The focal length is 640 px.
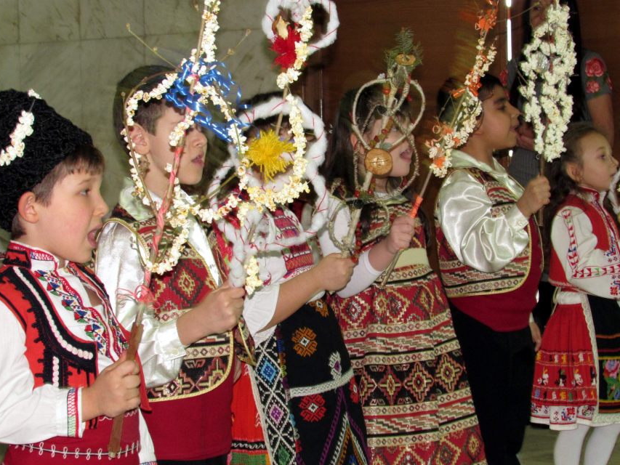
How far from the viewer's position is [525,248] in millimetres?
2333

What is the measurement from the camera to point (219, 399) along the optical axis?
1567 millimetres

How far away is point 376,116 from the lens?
214 cm

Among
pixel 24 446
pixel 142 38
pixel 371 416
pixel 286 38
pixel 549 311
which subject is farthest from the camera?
pixel 142 38

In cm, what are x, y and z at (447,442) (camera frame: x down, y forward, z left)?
(66, 202, -43)

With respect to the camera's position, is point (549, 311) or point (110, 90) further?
point (110, 90)

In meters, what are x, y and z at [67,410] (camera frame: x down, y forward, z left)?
(0.32, 1.15, 0.44)

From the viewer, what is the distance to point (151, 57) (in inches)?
151

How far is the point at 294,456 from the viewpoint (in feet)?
5.50

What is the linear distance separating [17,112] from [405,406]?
4.50 feet

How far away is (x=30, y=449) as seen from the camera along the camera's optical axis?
47.1 inches

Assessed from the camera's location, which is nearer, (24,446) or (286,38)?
(24,446)

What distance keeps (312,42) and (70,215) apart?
2234 millimetres

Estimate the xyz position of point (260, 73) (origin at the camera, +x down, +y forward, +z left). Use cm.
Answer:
(-85, 343, 26)

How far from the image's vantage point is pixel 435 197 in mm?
3432

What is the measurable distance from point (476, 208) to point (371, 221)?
45cm

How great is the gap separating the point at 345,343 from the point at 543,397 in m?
1.00

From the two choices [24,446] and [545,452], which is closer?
[24,446]

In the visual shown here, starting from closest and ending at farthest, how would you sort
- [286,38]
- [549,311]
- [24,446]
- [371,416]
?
[24,446]
[286,38]
[371,416]
[549,311]

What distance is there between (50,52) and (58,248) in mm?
3329

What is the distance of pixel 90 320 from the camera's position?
1.27 m

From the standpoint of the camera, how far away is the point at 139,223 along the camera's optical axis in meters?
1.55

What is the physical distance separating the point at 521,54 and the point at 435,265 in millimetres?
1175
